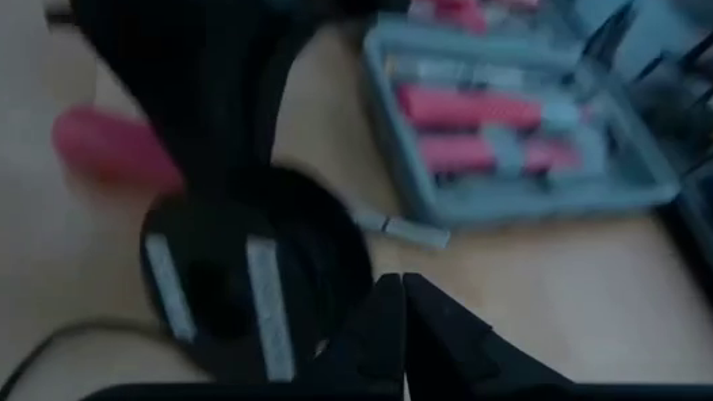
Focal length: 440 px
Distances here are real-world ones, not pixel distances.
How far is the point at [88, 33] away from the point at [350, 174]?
Around 13.4 cm.
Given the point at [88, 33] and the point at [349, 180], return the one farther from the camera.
The point at [349, 180] is deeper.
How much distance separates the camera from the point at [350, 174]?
It's 22.7 cm away.
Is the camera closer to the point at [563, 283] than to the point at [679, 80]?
Yes.
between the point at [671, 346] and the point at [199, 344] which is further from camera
Probably the point at [671, 346].
